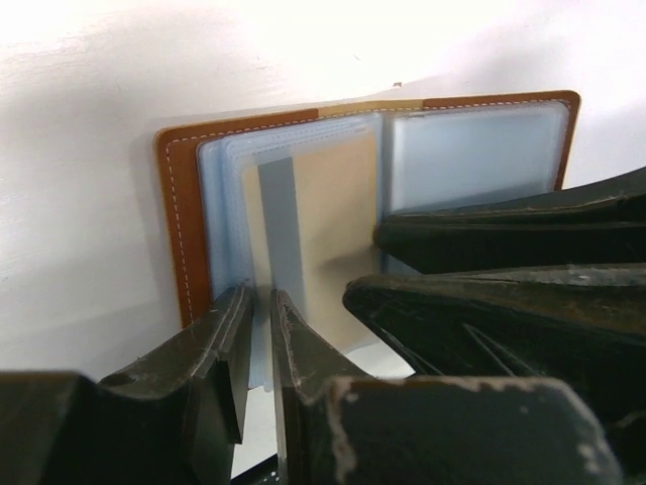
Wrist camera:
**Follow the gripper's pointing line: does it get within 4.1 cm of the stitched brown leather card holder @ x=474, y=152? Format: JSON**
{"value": false}

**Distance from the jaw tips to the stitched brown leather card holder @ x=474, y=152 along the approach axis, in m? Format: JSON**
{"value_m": 0.062}

